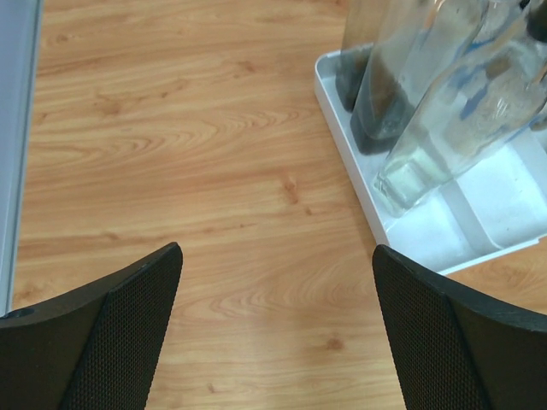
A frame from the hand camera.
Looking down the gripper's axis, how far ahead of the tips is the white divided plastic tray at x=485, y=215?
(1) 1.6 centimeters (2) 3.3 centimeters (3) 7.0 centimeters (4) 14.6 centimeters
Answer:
4
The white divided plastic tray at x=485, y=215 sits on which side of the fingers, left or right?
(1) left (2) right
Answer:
2
